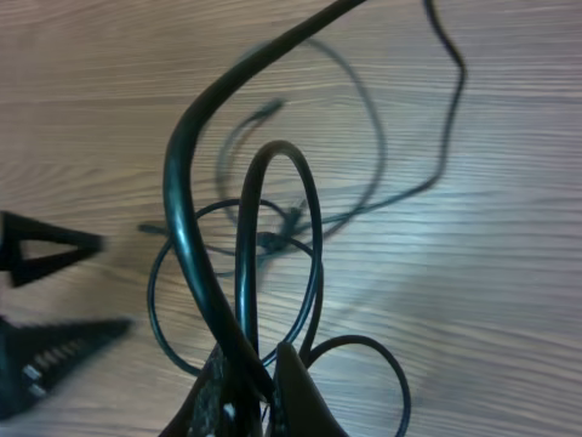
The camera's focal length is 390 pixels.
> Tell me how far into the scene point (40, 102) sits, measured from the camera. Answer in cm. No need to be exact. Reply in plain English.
Point (40, 102) sits 53 cm from the camera.
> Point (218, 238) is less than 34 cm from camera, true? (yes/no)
No
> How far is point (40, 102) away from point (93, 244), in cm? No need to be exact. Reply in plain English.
The straight-line distance between point (40, 102) and point (93, 244) is 35 cm.
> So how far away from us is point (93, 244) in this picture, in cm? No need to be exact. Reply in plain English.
In camera coordinates, point (93, 244) has a depth of 30 cm.
